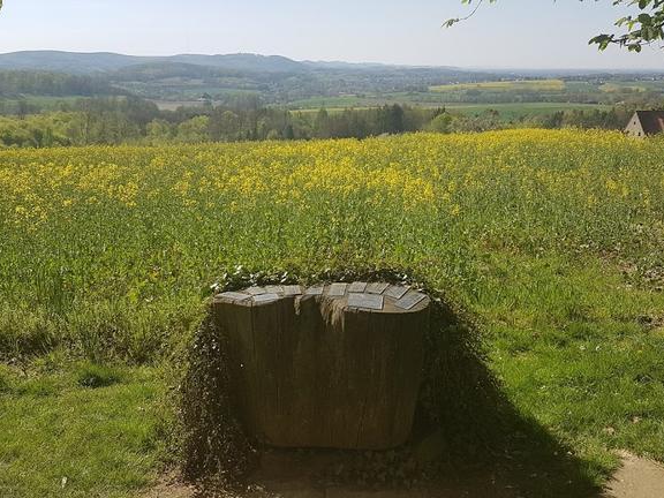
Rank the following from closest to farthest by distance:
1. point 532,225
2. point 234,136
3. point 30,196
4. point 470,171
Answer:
point 532,225 < point 30,196 < point 470,171 < point 234,136

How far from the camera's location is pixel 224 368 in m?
4.05

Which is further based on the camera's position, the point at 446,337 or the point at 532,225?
the point at 532,225

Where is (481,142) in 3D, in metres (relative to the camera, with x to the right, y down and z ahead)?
(5.19, -3.71, 20.96)

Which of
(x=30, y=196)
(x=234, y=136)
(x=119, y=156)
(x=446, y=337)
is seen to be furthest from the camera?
(x=234, y=136)

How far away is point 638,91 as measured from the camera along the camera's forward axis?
59.8 metres

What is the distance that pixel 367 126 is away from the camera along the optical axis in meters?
44.3

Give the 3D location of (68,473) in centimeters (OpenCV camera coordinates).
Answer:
(-177, 151, 418)

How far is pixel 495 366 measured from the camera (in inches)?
222

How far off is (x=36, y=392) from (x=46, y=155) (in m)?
18.8

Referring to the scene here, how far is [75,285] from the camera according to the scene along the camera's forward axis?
767cm

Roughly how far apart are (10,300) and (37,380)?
6.88ft

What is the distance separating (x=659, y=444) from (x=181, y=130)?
47654 mm

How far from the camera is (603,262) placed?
9.03m

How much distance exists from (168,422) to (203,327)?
0.92 meters

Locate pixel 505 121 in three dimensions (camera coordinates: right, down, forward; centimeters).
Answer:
(1153, -847, 4002)

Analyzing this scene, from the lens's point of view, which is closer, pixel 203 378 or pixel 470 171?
pixel 203 378

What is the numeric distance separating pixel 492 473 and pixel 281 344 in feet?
5.47

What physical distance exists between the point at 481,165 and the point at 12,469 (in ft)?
44.9

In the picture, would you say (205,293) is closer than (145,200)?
Yes

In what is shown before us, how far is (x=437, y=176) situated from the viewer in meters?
14.4

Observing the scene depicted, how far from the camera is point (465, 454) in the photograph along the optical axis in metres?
4.14

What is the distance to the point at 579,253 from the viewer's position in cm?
935
